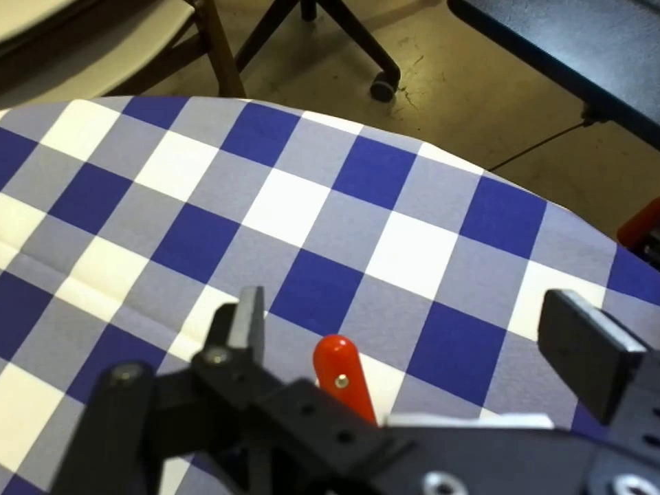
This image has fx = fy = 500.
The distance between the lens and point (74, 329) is 29 centimeters.
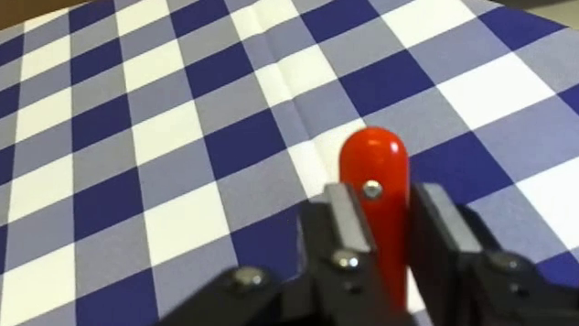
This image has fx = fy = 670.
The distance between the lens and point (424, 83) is 37 centimeters.
